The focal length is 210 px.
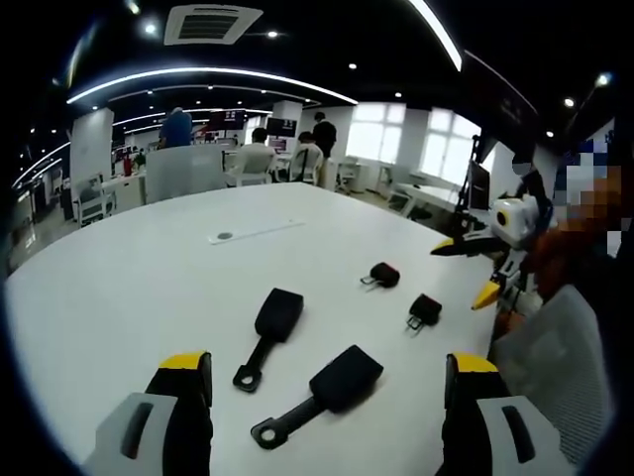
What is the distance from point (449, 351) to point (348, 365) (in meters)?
0.174

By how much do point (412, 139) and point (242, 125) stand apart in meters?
3.430

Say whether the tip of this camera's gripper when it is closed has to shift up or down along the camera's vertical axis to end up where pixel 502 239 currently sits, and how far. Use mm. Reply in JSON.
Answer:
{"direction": "up", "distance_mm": 82}

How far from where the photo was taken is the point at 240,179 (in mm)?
2238

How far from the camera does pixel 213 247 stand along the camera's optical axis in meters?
0.436

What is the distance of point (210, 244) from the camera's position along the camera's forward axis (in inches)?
17.55

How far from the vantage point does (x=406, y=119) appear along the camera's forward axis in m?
3.764

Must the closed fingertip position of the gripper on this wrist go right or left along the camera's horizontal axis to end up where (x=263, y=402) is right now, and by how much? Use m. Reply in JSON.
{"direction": "left", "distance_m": 0.072}

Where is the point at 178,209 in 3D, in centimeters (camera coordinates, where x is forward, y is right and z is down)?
(63.6, -56.2, -16.6)

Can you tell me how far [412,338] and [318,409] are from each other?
0.578 ft

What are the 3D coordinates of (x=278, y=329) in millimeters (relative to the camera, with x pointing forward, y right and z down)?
(247, -61, 95)

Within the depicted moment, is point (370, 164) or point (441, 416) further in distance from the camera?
point (370, 164)

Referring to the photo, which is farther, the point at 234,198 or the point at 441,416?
the point at 234,198

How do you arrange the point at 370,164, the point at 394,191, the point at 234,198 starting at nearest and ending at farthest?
the point at 234,198 → the point at 394,191 → the point at 370,164

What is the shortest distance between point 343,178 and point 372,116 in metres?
1.968

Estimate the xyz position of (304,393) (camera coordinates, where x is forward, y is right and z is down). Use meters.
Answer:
(0.195, -0.025, 0.154)

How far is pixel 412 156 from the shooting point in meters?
3.919

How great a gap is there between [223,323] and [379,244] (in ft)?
1.435

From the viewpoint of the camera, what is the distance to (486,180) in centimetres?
79.4

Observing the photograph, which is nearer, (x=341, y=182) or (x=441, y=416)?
(x=441, y=416)

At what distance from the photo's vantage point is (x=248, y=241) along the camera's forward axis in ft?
1.584

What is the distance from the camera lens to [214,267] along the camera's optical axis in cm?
37.3

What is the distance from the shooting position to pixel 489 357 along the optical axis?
0.250 meters

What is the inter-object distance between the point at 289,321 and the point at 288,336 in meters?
0.023

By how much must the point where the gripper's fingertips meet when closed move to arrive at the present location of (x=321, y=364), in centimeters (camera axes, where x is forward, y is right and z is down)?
(11.7, -1.1, 7.7)

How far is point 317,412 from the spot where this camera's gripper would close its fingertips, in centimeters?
12.2

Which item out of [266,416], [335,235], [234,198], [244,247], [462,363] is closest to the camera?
[462,363]
